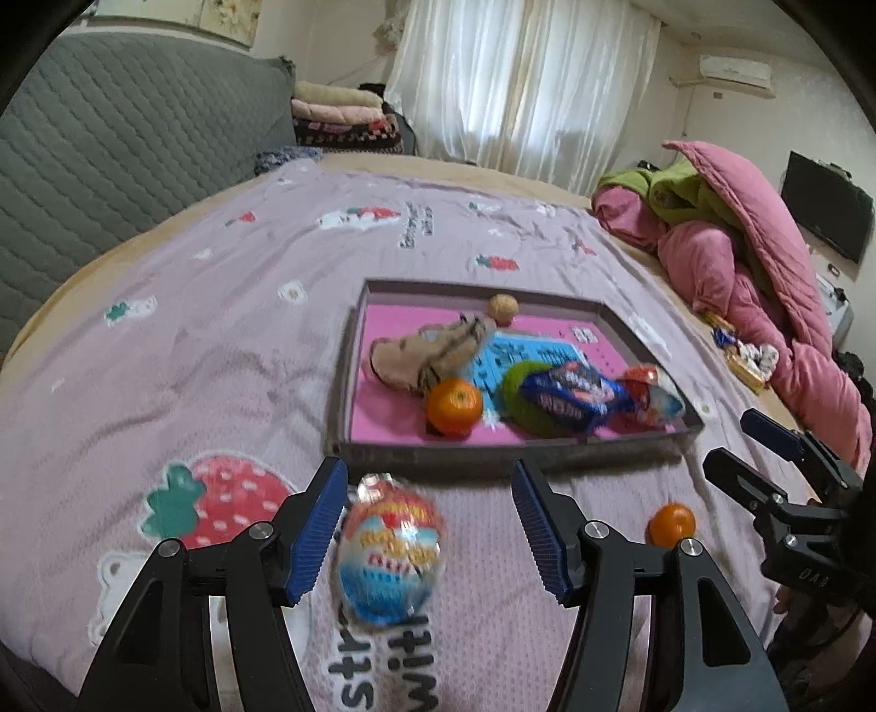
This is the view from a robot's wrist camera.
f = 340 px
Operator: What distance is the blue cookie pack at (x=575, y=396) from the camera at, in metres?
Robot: 0.214
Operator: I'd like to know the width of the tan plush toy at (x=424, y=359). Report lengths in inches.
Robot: 1.5
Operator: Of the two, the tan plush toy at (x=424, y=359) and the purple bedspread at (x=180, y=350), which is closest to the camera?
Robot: tan plush toy
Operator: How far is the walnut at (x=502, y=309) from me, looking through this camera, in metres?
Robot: 0.354
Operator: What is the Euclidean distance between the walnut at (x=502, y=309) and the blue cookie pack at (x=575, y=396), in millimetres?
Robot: 165
